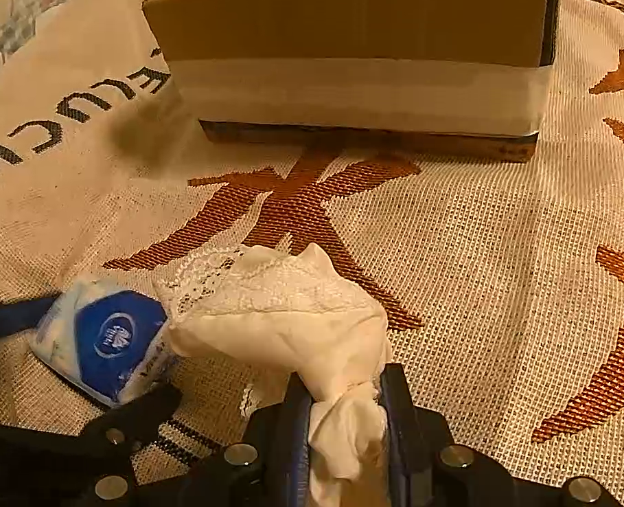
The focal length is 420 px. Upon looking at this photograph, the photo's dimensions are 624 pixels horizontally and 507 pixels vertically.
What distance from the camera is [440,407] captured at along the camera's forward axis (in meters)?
0.137

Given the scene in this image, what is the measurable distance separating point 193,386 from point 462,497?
13.6 cm

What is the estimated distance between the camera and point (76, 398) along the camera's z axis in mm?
165

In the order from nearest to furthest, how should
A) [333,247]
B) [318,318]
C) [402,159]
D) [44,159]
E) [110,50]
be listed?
[318,318]
[333,247]
[402,159]
[44,159]
[110,50]

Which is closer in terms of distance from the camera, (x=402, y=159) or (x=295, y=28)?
(x=295, y=28)

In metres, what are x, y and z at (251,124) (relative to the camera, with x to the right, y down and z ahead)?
(-0.037, -0.078, 0.247)

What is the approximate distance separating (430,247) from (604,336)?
0.278 feet

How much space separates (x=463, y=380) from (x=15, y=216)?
0.259 meters

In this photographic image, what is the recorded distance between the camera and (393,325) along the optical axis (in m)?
0.162

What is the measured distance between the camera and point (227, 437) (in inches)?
6.18

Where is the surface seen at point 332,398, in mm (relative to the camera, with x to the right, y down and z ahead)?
(5, 35, 98)

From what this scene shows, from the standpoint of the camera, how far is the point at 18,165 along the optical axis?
234 mm

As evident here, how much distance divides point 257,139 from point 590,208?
0.196 metres

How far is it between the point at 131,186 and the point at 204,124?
0.207ft

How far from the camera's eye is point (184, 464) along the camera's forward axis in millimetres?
153

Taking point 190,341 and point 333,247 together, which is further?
point 333,247

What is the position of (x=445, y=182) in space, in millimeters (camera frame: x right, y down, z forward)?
(65, -35, 199)

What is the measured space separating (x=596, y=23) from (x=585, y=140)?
0.174 m

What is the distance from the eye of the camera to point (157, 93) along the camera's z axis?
360mm

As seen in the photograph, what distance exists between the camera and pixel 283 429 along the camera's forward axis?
0.282 ft

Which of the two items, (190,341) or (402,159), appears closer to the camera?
(190,341)

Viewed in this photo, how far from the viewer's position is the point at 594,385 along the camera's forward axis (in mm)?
124

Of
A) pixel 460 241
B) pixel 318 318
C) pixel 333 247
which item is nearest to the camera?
pixel 318 318
